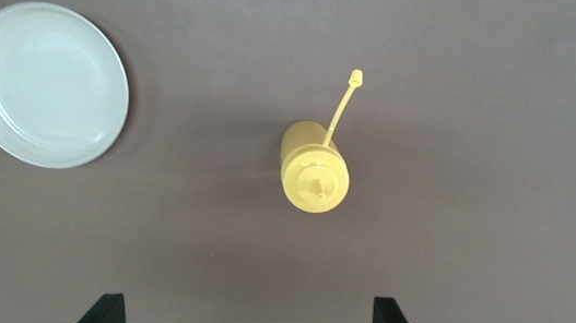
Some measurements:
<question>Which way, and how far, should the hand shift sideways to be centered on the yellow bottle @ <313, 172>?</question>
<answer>About 1.7in to the right, I think.</answer>
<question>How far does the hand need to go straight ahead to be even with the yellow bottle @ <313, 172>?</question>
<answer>That'd be 8.9in.</answer>
